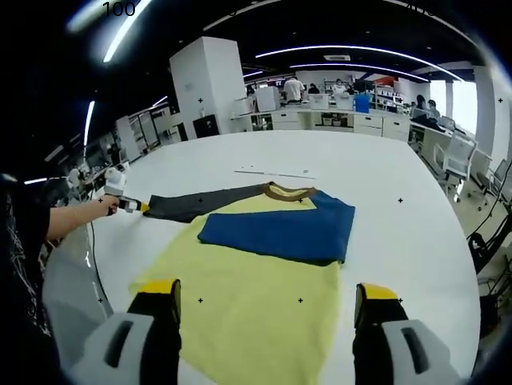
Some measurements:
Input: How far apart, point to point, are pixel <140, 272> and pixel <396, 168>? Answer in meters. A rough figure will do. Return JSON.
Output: {"value_m": 0.81}
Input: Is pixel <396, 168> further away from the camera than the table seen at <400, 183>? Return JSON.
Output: {"value": true}
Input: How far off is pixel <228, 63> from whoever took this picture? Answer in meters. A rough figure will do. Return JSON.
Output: {"value_m": 2.28}
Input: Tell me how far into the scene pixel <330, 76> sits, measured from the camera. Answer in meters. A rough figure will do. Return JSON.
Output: {"value_m": 4.66}
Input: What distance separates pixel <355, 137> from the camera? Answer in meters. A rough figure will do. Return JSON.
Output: {"value_m": 0.76}
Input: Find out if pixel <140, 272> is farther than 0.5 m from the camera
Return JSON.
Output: {"value": false}
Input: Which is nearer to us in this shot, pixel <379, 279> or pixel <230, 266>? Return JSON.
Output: {"value": "pixel <379, 279>"}
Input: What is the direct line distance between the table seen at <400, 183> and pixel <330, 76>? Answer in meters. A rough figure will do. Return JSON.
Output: {"value_m": 6.79}
